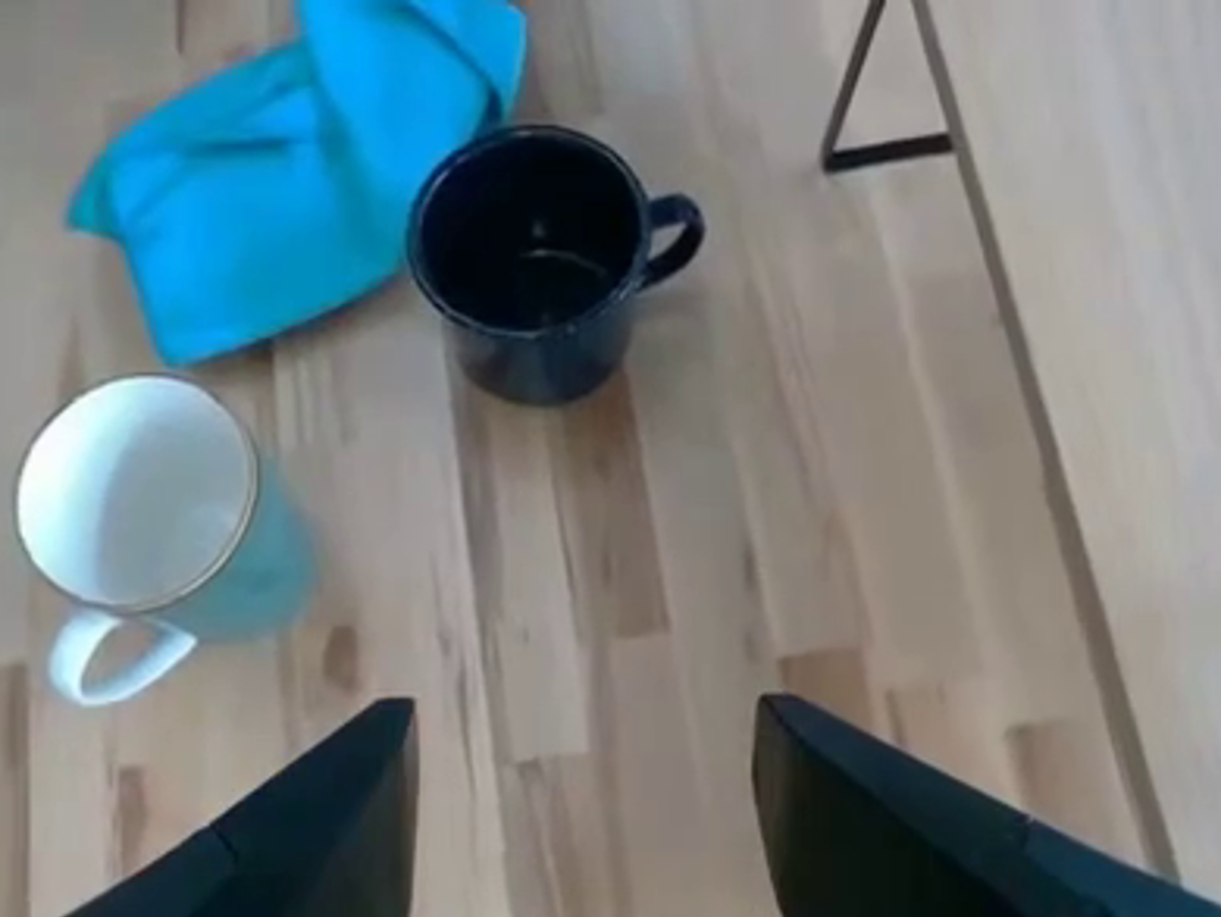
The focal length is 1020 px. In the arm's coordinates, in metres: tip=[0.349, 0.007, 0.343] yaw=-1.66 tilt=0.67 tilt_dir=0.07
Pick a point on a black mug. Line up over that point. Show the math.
Black mug: at (540, 220)
Where the gripper would land: (622, 841)
Error right in the image ~ -0.030 m
Error up in the image ~ 0.284 m
Image right, in the arm's axes = (cos(yaw), sin(yaw)) = (cos(-1.66), sin(-1.66)) = (-0.089, -0.996)
Image up, in the arm's axes = (-sin(yaw), cos(yaw)) = (0.996, -0.089)
Move = error right * image right + error up * image up = -0.030 * (-0.089, -0.996) + 0.284 * (0.996, -0.089) = (0.286, 0.005) m
Target = tip + move = (0.349, 0.007) + (0.286, 0.005) = (0.635, 0.012) m
Length of the move = sqrt(0.286**2 + 0.005**2) = 0.286 m
Lined up already (within 0.02 m)? 0.286 >= 0.02, so no
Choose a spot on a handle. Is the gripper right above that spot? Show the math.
Handle: at (82, 630)
Where the gripper would land: (622, 841)
Error right in the image ~ -0.205 m
Error up in the image ~ 0.075 m
Image right, in the arm's axes = (cos(yaw), sin(yaw)) = (cos(-1.66), sin(-1.66)) = (-0.089, -0.996)
Image up, in the arm's axes = (-sin(yaw), cos(yaw)) = (0.996, -0.089)
Move = error right * image right + error up * image up = -0.205 * (-0.089, -0.996) + 0.075 * (0.996, -0.089) = (0.093, 0.198) m
Target = tip + move = (0.349, 0.007) + (0.093, 0.198) = (0.442, 0.205) m
Length of the move = sqrt(0.093**2 + 0.198**2) = 0.219 m
Lined up (within 0.02 m)? 0.219 >= 0.02, so no
